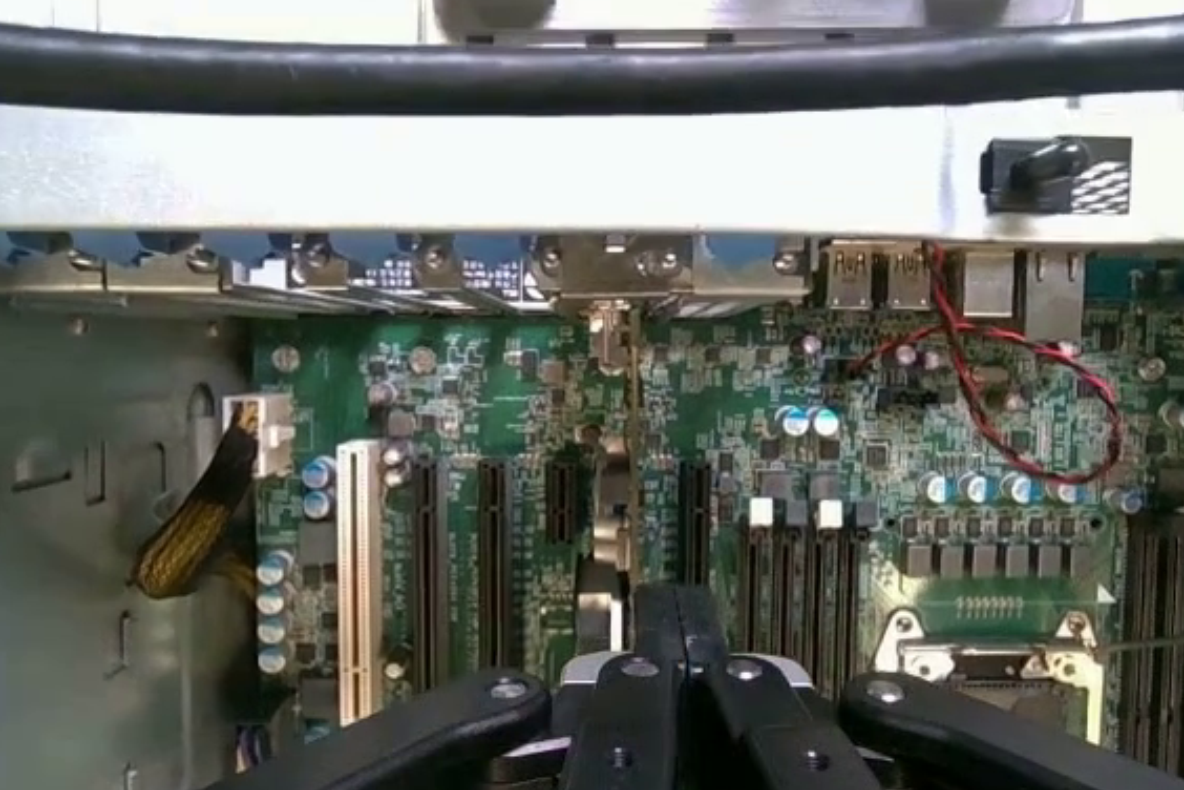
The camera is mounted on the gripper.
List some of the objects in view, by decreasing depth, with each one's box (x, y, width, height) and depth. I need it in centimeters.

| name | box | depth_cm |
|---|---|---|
| black RAM slot | [768, 525, 36, 133] | 25.6 |
| black RAM slot | [800, 529, 33, 162] | 25.6 |
| black RAM slot | [737, 521, 36, 130] | 25.6 |
| blue silver capacitor | [1102, 487, 44, 28] | 25.4 |
| black RAM slot | [477, 460, 42, 206] | 25.4 |
| black RAM slot | [823, 527, 40, 171] | 25.2 |
| black RAM slot | [411, 458, 38, 233] | 25.2 |
| blue silver capacitor | [254, 550, 40, 36] | 25.2 |
| blue silver capacitor | [256, 643, 34, 31] | 25.1 |
| blue silver capacitor | [256, 616, 32, 29] | 25.1 |
| blue silver capacitor | [302, 490, 32, 31] | 25.1 |
| blue silver capacitor | [300, 456, 36, 34] | 25.0 |
| black RAM slot | [546, 458, 33, 86] | 25.0 |
| blue silver capacitor | [808, 408, 34, 31] | 25.0 |
| black RAM slot | [676, 460, 36, 126] | 24.9 |
| white expansion slot | [336, 441, 48, 284] | 24.4 |
| black yellow cable bundle | [130, 403, 128, 196] | 18.8 |

